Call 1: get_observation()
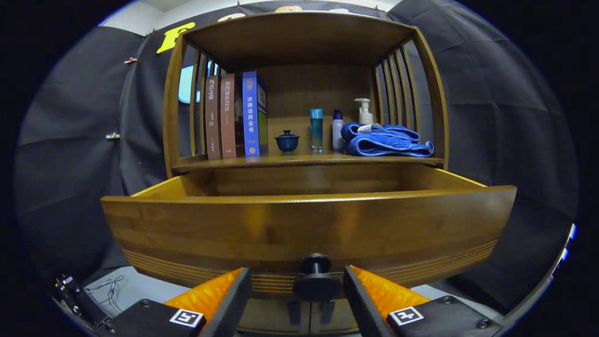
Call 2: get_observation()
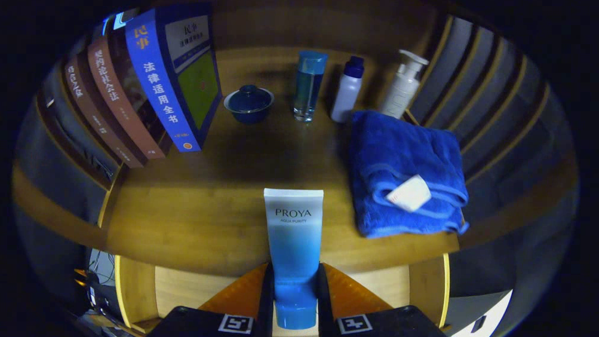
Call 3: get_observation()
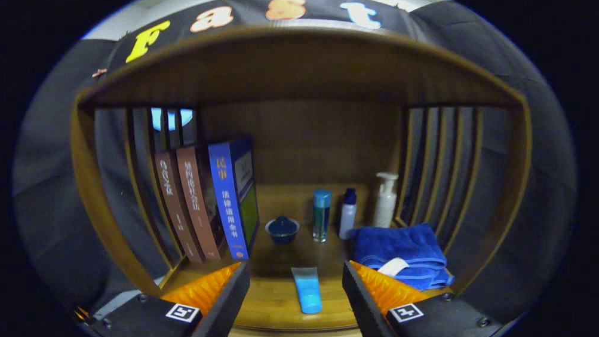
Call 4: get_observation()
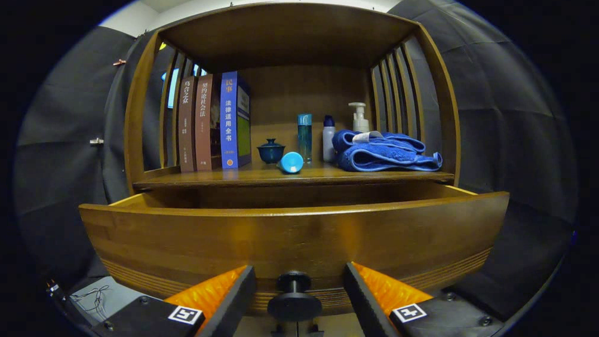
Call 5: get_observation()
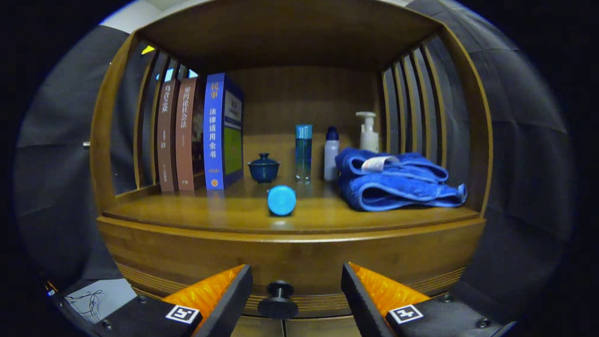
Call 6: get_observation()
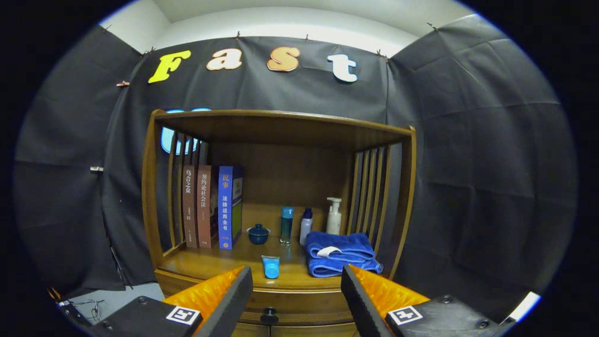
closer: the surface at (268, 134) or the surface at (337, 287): The surface at (337, 287).
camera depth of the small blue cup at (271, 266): 37.4 cm.
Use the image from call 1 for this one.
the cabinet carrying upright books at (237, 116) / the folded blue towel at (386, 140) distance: 38.5 cm.
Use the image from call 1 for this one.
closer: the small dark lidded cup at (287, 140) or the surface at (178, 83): The surface at (178, 83).
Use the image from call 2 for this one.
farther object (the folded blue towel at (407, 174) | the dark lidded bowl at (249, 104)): The dark lidded bowl.
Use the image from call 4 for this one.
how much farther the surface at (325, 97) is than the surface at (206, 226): 45.2 cm.
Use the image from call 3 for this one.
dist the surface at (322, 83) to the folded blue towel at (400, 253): 34.3 cm.
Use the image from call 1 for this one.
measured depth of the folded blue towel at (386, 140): 35.6 cm.
